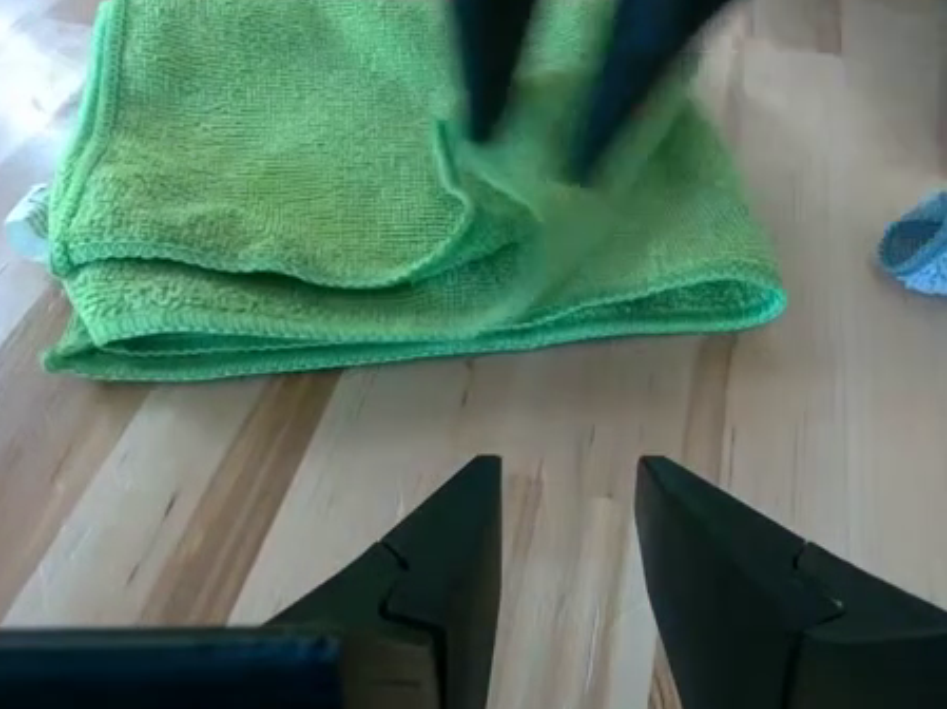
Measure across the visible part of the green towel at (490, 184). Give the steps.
Real size ≈ 17.6 cm
Edge pixels: (53, 184), (739, 184)
Apparent size = 739 - 53 = 686 px
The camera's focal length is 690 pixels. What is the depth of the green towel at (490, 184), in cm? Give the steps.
Distance = focal length × real size / apparent size = 690 × 17.6 / 686 = 17.7 cm
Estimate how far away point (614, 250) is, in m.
0.176
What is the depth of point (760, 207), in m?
0.219
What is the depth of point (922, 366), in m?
0.187
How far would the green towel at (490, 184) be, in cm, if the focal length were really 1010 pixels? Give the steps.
Distance = focal length × real size / apparent size = 1010 × 17.6 / 686 = 25.9 cm
